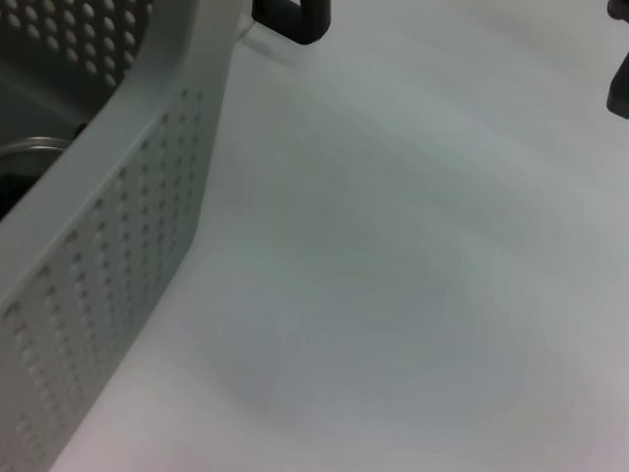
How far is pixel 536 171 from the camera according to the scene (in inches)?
14.65

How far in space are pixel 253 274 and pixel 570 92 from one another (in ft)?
0.755

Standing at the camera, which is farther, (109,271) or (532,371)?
(532,371)

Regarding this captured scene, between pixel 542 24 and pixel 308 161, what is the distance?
19.7cm

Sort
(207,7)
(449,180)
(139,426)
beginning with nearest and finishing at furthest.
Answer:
1. (207,7)
2. (139,426)
3. (449,180)

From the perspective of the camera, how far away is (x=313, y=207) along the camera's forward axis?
0.329 m

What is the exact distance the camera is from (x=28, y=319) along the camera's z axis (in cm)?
15.3

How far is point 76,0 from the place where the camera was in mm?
268

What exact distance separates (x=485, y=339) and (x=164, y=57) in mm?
218

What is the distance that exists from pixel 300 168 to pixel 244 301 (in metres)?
0.078

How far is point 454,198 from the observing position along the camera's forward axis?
351mm

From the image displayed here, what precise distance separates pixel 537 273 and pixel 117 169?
0.830 ft

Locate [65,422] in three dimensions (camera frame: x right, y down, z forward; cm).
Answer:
(-8.1, 6.1, 22.7)

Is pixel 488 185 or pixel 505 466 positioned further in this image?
pixel 488 185

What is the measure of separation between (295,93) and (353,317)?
0.127m

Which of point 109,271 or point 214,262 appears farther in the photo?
point 214,262

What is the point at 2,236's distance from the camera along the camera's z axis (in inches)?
4.87

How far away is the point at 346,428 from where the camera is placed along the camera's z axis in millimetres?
280

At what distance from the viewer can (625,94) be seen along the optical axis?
7.90 inches

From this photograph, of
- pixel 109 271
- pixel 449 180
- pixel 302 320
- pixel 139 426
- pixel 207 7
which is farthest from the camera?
pixel 449 180

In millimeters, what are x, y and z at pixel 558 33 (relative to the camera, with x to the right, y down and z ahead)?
(152, -126, 433)

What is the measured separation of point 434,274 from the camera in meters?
0.325

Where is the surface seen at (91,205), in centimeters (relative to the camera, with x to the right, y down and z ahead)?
(-4.3, -0.6, 13.3)
